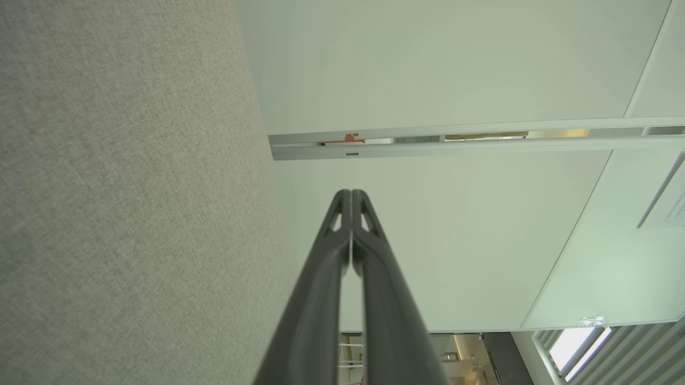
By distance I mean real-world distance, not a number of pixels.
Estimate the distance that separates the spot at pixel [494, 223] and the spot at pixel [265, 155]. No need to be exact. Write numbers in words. Seven hundred seventy millimetres
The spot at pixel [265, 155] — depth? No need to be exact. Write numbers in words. Three hundred ninety-eight millimetres
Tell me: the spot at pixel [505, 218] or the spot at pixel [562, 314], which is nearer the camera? The spot at pixel [505, 218]
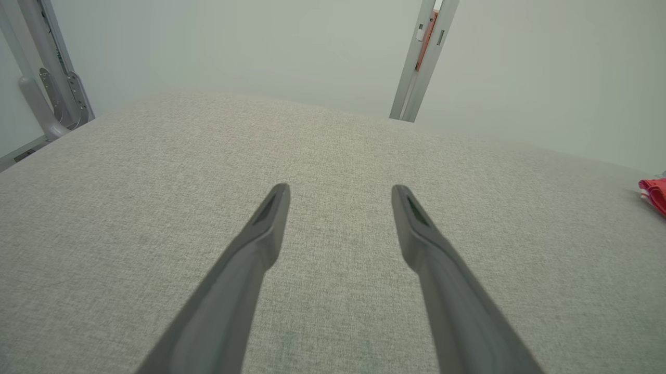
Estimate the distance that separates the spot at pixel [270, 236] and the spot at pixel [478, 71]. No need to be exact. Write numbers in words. Seven hundred eighty-four millimetres
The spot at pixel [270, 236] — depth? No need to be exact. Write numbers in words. Seventy-nine millimetres
